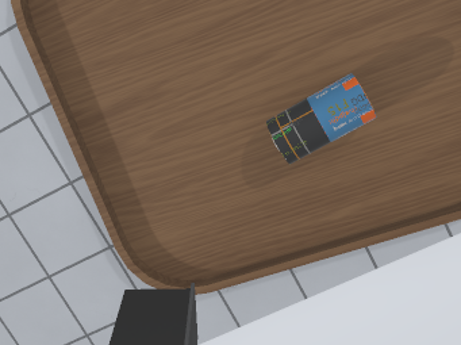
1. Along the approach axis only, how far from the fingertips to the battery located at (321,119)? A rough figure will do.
approx. 15cm
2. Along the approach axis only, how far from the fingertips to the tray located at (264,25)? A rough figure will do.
approx. 19cm
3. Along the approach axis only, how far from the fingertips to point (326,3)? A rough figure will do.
approx. 19cm
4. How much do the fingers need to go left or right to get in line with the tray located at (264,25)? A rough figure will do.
1cm to the left
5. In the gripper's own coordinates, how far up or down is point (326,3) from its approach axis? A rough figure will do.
4cm up
